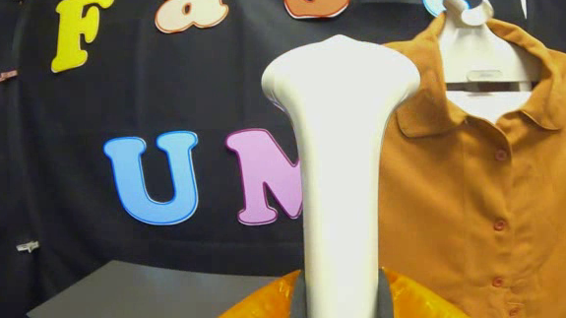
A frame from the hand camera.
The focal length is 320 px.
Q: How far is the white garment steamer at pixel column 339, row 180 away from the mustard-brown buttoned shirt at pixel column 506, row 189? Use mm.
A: My estimate is 304 mm.
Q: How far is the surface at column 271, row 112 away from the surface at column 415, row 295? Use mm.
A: My estimate is 806 mm.
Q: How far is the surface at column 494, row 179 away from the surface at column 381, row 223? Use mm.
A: My estimate is 148 mm.
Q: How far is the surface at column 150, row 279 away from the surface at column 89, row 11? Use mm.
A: My estimate is 946 mm.
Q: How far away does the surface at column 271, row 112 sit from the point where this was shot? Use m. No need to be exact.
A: I'd say 0.88 m.
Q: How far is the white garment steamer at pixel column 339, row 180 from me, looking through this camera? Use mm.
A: It's about 131 mm away.
